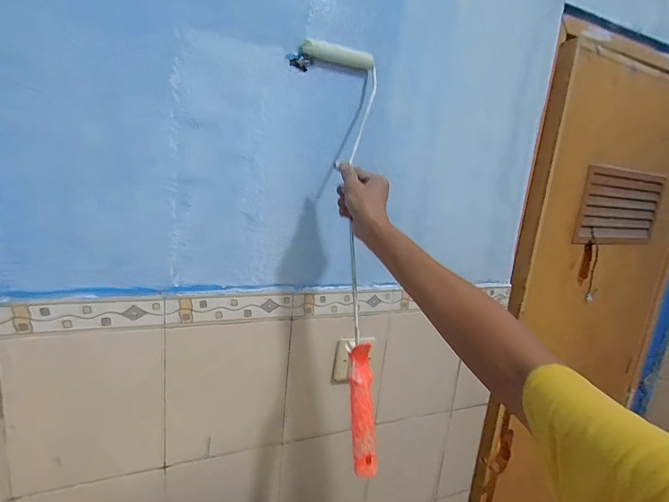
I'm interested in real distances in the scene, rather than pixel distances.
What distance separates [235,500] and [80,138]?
63.2 cm

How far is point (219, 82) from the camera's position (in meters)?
0.513

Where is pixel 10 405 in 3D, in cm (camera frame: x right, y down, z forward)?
(-44.2, 21.1, 49.0)

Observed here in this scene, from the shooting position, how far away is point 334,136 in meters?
0.591

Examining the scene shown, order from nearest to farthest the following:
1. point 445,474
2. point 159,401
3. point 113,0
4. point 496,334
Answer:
1. point 496,334
2. point 113,0
3. point 159,401
4. point 445,474

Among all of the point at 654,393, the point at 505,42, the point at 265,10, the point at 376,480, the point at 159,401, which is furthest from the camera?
the point at 654,393

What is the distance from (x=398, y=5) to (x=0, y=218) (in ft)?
2.060

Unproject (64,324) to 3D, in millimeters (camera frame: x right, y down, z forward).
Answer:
(-368, 101, 490)

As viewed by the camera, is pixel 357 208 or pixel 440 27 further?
pixel 440 27

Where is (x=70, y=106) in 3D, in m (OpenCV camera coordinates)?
(-0.326, -0.178, 0.443)

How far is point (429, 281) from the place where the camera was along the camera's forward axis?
41.7cm

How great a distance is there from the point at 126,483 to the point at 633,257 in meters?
1.225

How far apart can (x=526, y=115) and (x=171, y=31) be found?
0.629 meters

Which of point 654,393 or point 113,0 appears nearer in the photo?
point 113,0

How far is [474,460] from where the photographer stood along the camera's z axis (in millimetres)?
918

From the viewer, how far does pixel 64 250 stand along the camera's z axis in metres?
0.483

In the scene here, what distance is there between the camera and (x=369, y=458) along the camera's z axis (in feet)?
1.423

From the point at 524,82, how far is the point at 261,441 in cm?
82.4

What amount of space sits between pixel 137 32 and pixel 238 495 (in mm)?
745

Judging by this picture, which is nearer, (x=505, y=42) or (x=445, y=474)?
(x=505, y=42)

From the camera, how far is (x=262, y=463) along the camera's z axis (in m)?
0.659

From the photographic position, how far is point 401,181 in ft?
2.185

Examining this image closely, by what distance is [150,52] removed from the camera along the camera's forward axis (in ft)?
1.547
